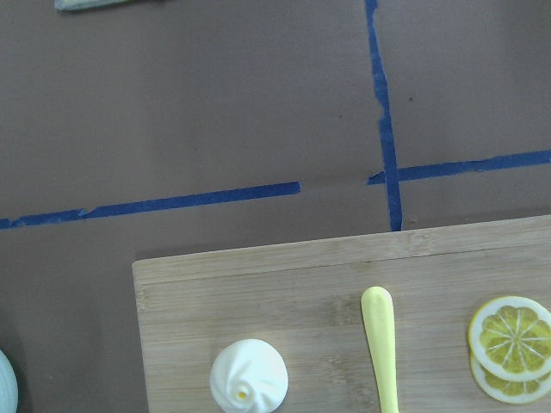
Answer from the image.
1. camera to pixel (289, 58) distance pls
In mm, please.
approximately 325mm
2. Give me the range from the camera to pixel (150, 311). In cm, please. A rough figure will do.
approximately 33cm
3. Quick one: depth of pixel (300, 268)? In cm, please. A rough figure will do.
approximately 31cm
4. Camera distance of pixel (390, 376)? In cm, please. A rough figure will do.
approximately 29cm
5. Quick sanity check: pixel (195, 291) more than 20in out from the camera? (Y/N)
N
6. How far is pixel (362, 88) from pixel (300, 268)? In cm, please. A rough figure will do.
approximately 15cm
